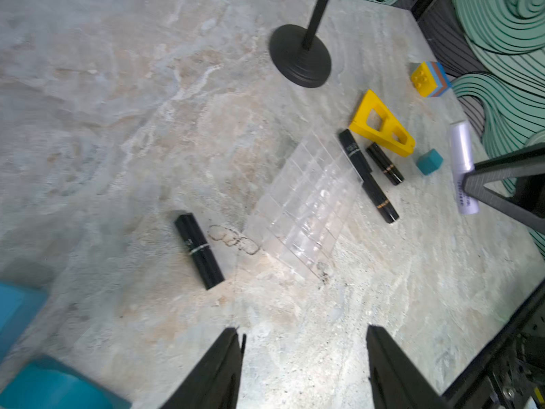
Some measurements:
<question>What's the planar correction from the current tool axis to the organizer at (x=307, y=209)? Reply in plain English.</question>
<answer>Go 0.4 cm right and 5.3 cm down.</answer>
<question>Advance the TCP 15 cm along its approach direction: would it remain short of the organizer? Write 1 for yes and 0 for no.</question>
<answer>1</answer>
